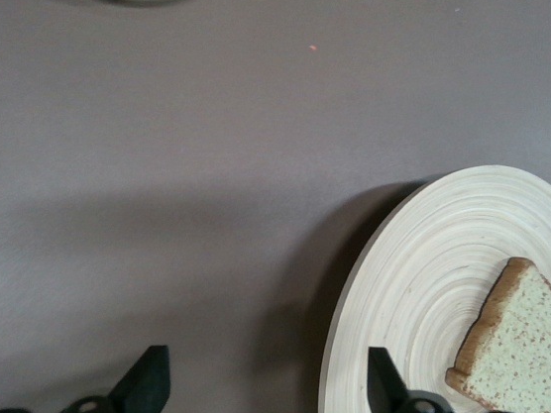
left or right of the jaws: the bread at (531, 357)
right

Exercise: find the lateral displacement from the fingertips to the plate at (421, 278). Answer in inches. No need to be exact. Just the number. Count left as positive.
-4

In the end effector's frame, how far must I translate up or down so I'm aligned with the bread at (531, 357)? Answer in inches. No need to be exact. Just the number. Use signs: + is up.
-2

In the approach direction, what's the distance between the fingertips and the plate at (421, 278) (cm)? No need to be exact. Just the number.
11

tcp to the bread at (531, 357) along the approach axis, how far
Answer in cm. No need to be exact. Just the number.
13

